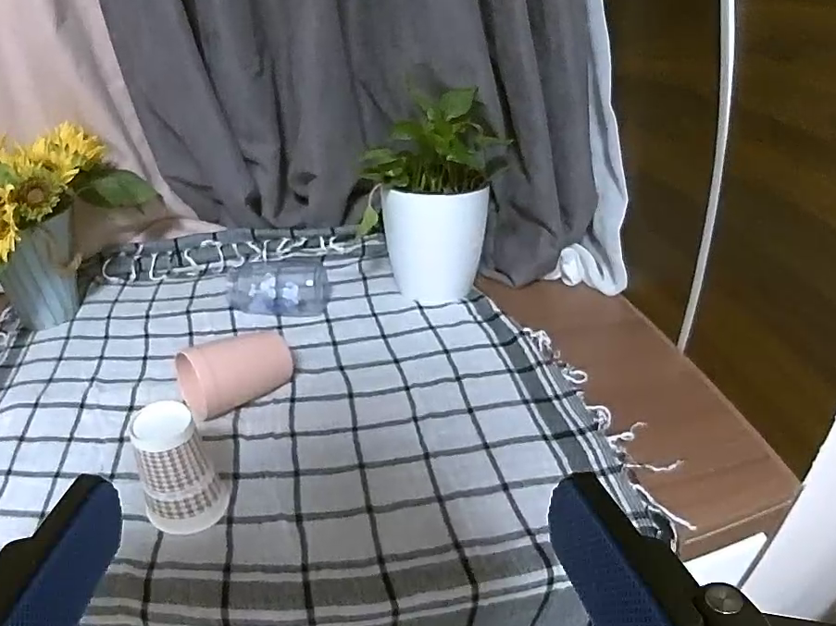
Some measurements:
Panning which way, right or left, would carry the cup out of view before it ever reaches the centre?
Right
If the arm reached for the image centre instead of the cup, which way would it need to shift to reach the cup, left or right?
Left
